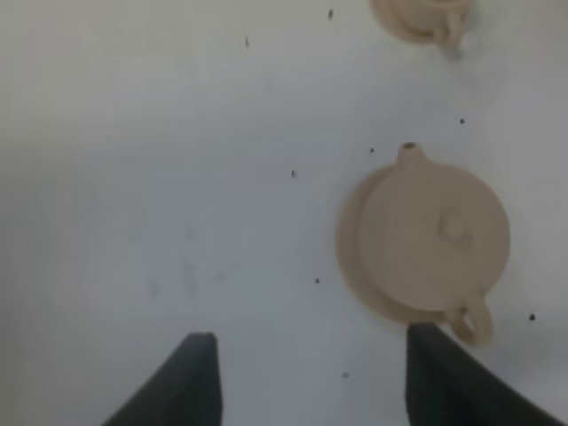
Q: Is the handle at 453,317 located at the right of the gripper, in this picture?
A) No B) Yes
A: B
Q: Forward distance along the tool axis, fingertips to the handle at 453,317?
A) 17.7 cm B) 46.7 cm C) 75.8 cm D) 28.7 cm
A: A
